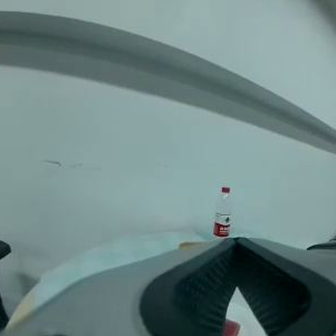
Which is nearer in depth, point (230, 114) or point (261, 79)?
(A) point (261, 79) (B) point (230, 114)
A

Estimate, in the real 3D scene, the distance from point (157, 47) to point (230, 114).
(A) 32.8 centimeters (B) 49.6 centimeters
B

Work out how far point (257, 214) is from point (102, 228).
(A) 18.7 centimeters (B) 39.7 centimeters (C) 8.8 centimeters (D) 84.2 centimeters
D

